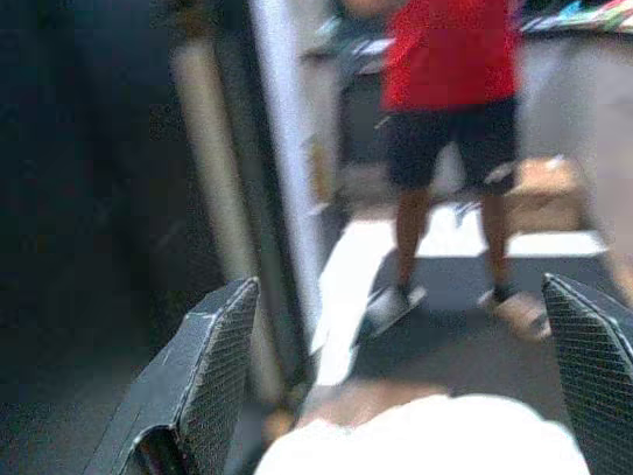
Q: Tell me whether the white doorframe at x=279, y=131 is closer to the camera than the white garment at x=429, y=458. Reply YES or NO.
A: NO
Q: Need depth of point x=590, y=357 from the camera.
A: 0.086 meters
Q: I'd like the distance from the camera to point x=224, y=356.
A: 0.088 meters
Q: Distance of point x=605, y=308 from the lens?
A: 0.085 meters
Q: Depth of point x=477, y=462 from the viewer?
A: 0.330 meters
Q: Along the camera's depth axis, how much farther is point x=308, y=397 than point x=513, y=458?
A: 0.839 meters
